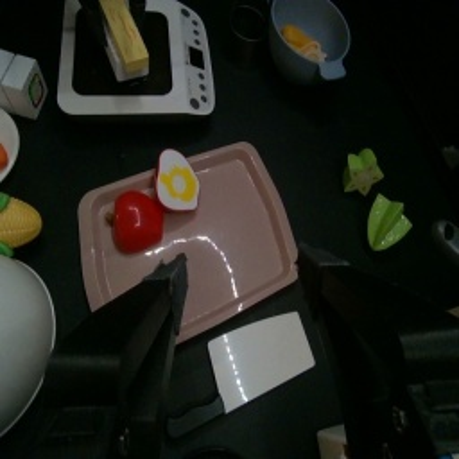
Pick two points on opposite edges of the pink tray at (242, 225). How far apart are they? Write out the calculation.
Physical span: about 22.4 cm
Edges: (85, 283), (286, 216)
Apparent span = sqrt((286 - 85)^2 + (283 - 216)^2) = 212 px
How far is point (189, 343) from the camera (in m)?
0.28
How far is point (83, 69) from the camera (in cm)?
32.1
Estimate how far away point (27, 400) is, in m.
0.22
